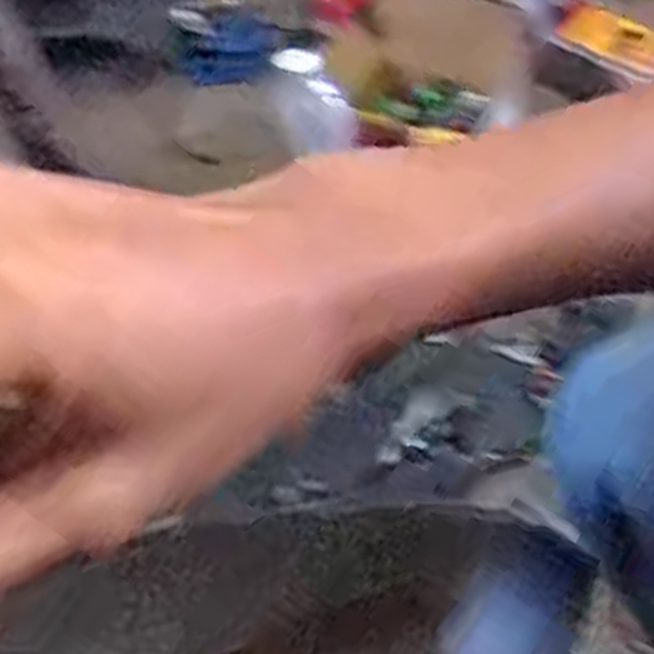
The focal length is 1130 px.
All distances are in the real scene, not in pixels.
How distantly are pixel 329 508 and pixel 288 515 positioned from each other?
18 mm

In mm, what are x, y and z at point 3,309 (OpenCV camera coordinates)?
(-55, -3, 201)

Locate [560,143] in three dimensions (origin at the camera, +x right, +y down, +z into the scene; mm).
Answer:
(65, -51, 310)

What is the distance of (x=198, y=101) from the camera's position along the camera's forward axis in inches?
50.50

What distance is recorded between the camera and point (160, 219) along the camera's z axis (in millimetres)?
240

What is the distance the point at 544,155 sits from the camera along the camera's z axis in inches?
11.99

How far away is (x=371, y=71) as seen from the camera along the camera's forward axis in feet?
4.244

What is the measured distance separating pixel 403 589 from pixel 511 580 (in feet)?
0.159

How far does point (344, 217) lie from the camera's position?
0.274m

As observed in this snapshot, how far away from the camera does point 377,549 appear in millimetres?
503

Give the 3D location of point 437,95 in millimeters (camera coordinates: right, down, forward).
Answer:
(112, -232, 1117)

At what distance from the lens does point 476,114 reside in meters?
1.088

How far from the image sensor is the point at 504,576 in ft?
1.664

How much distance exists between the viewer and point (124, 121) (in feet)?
4.196
